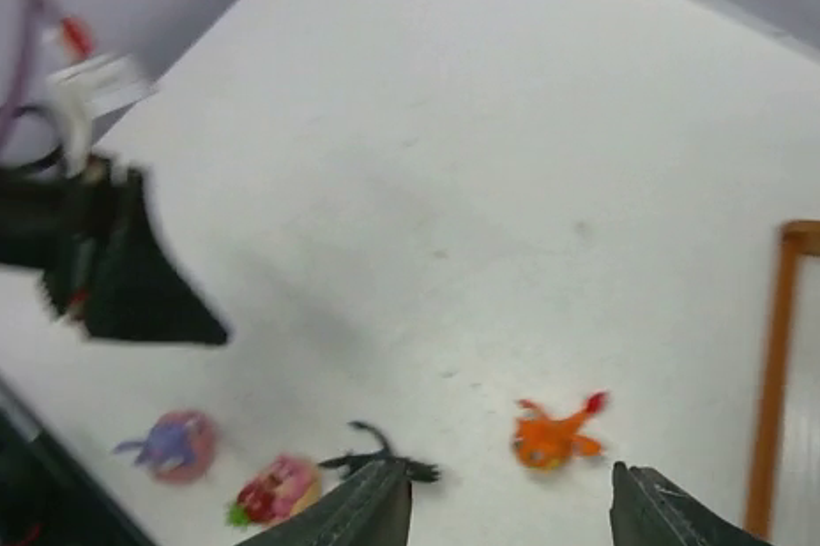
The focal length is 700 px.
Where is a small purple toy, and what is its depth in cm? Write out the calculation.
Pixel: (181, 446)
Endpoints: (156, 424), (191, 479)
Size in the image = √((191 − 156)² + (479 − 424)²) = 65 px
Physical size ≈ 5.6 cm
Distance from the camera = focal length × physical size ÷ size in the image = 700 × 5.6 ÷ 65 = 60.3 cm
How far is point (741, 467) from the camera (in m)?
0.533
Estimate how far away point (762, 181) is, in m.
0.602
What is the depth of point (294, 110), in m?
0.702
